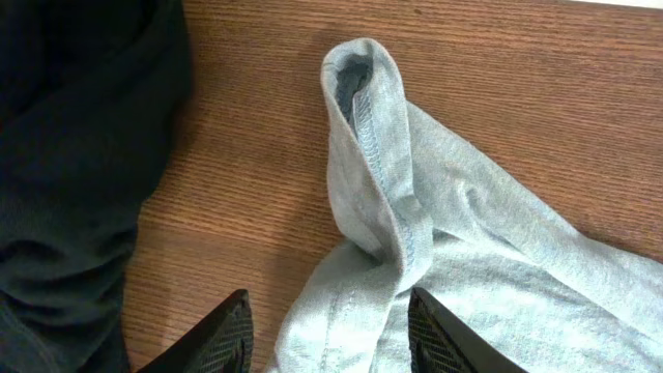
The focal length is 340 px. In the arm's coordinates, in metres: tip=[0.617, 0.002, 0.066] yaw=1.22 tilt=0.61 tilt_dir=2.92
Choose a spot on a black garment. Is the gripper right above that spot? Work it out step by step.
Black garment: at (95, 62)
Where the gripper would land: (339, 285)
Error right in the picture ≈ -0.107 m
Error up in the picture ≈ 0.095 m
Picture right, in the arm's axes = (cos(yaw), sin(yaw)) = (cos(1.22), sin(1.22)) = (0.344, 0.939)
Picture up, in the arm's axes = (-sin(yaw), cos(yaw)) = (-0.939, 0.344)
Move = error right × picture right + error up × picture up = -0.107 × (0.344, 0.939) + 0.095 × (-0.939, 0.344) = (-0.126, -0.068) m
New position = tip + move = (0.617, 0.002) + (-0.126, -0.068) = (0.491, -0.066) m
Distance to move = √((-0.126)² + (-0.068)²) = 0.143 m
Lined up (within 0.02 m)? 0.143 ≥ 0.02, so no
